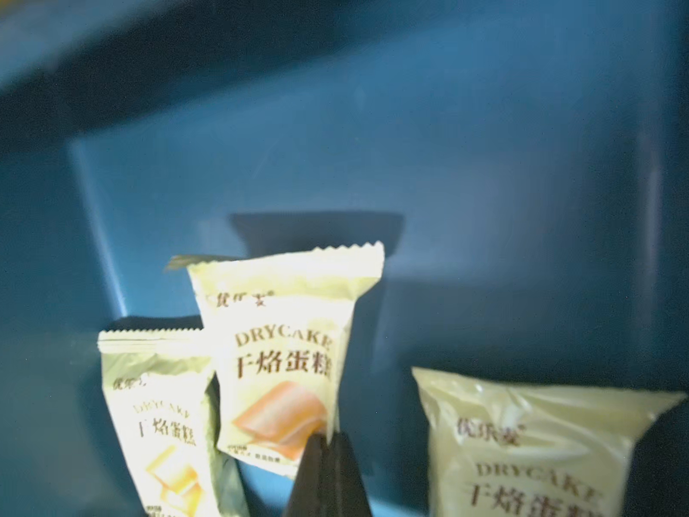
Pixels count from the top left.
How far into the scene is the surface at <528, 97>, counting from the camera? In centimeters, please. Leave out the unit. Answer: 7.3
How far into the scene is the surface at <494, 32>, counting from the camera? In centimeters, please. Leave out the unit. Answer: 7.2
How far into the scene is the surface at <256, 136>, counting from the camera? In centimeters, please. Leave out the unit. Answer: 9.1
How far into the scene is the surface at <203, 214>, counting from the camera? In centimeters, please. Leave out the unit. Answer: 10.3
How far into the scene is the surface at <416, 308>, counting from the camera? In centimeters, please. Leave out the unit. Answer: 9.8
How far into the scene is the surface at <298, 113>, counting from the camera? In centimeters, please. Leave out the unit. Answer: 8.7
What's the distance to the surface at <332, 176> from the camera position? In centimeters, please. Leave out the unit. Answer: 9.0
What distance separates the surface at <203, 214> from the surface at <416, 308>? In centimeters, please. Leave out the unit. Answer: 8.1
